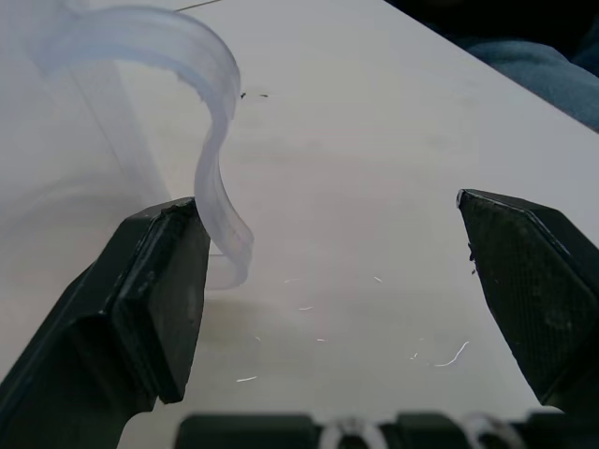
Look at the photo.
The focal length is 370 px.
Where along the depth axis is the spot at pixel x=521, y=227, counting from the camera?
7.1 cm
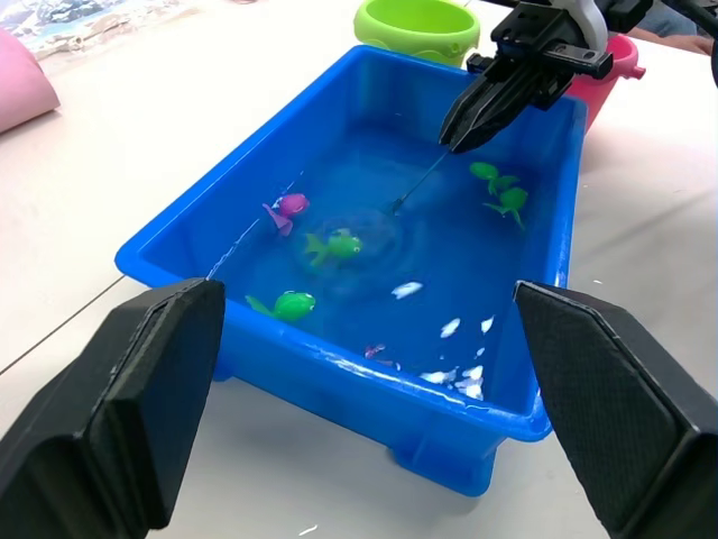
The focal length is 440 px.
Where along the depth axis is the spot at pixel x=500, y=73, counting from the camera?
28.0 cm
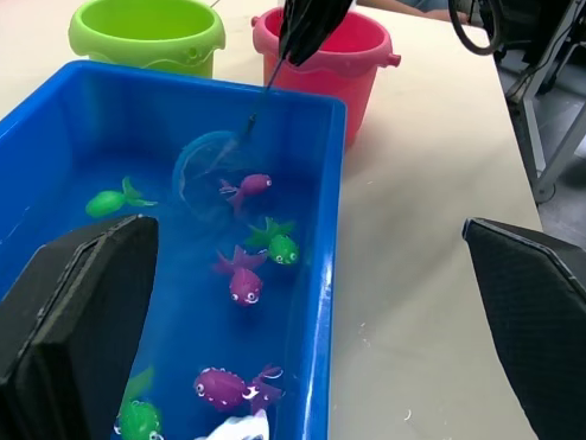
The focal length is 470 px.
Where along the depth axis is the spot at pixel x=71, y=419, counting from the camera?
6.4 cm
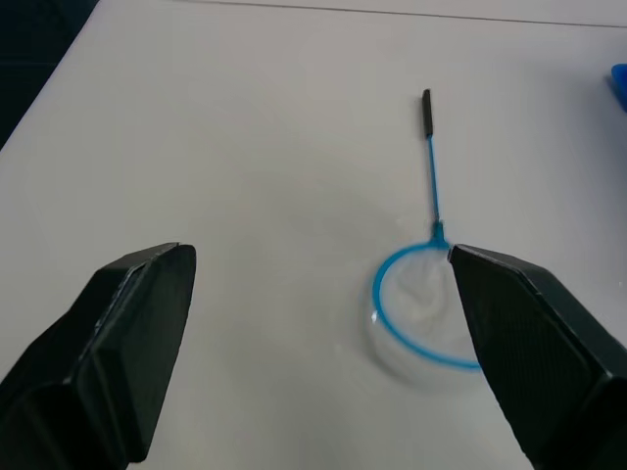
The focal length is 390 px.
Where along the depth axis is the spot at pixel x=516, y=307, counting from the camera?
7.1 cm
